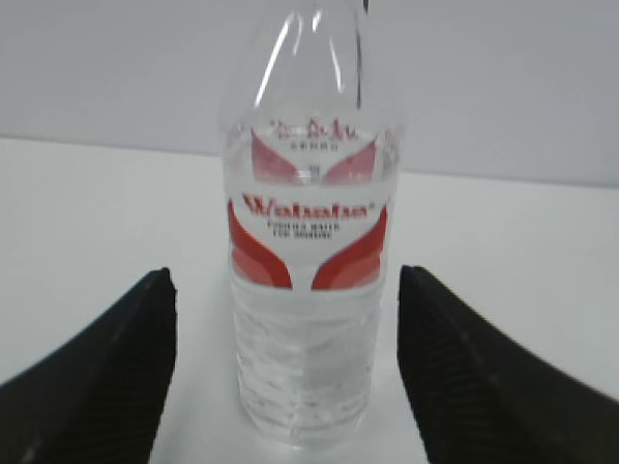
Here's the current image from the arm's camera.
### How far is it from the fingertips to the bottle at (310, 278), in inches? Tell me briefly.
It's 2.2 inches.

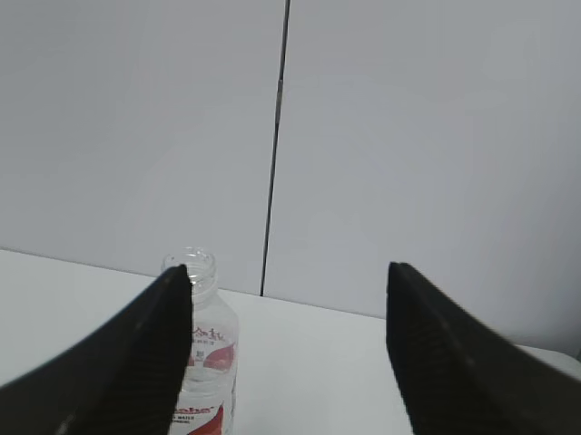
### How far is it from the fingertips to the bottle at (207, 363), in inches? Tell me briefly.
It's 6.4 inches.

